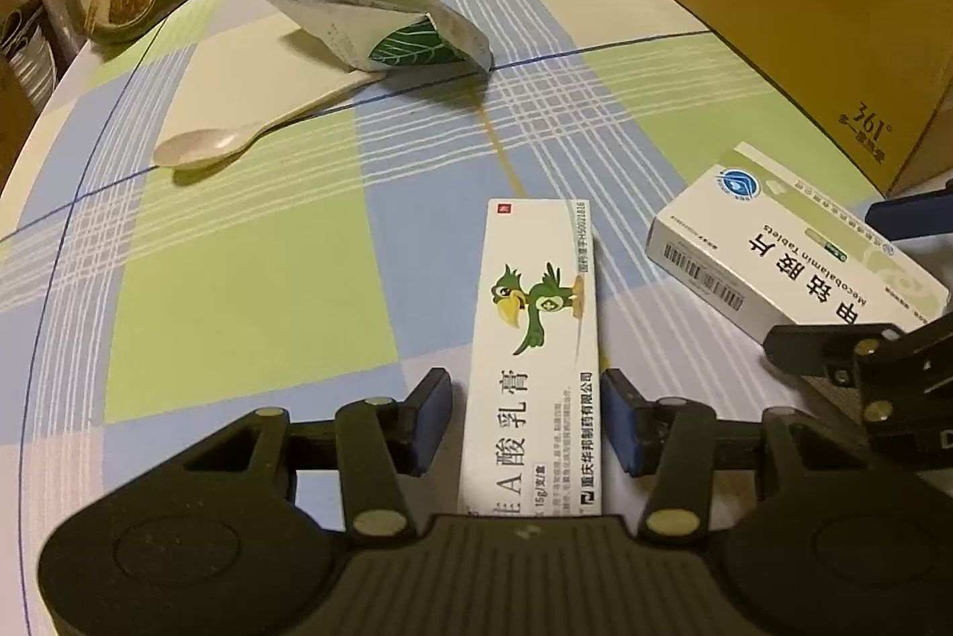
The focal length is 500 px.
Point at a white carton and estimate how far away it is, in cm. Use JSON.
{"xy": [531, 432], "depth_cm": 13.0}
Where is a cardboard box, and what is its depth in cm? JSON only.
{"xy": [912, 46], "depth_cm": 17.0}
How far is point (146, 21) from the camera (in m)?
0.36
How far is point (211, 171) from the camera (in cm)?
24.6
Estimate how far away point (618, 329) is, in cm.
18.4
